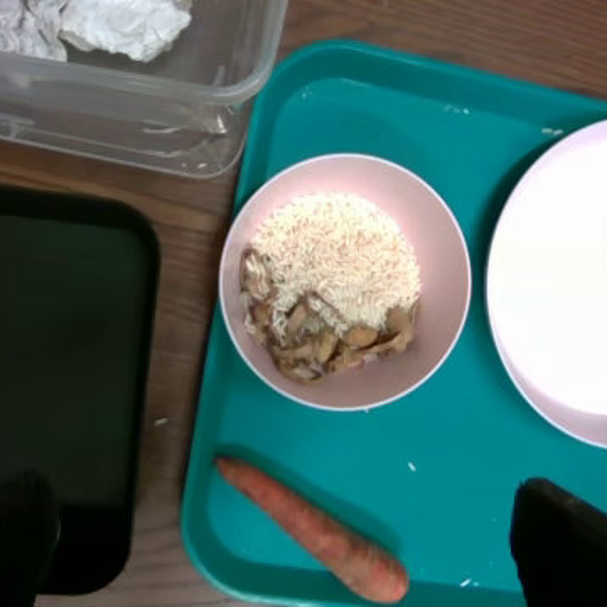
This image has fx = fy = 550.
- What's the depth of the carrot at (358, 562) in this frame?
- It's roughly 0.286 metres from the lens.
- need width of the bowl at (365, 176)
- It's about 0.120 metres across.
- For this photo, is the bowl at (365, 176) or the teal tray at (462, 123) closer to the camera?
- The bowl is nearer the lens.
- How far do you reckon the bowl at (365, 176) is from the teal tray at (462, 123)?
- Looks like 0.084 metres.
